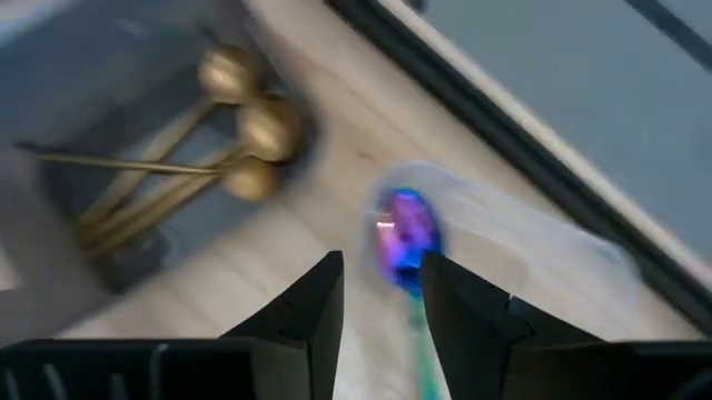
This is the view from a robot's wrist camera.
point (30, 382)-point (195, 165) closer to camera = point (30, 382)
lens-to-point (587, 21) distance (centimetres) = 27.8
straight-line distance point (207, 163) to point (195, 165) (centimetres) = 0.8
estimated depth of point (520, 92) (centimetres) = 26.6
